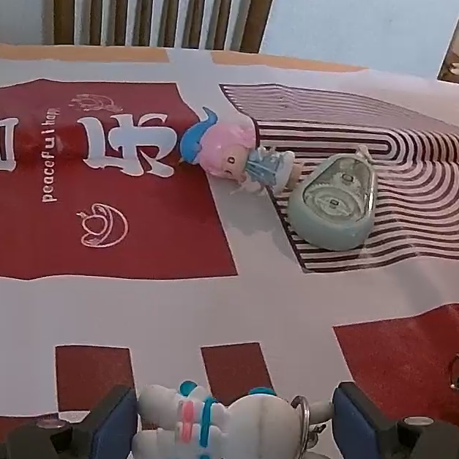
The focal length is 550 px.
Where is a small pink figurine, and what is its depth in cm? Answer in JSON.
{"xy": [222, 148], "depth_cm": 32.1}
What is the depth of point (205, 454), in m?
0.141
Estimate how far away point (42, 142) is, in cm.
32.1
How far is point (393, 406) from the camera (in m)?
0.242
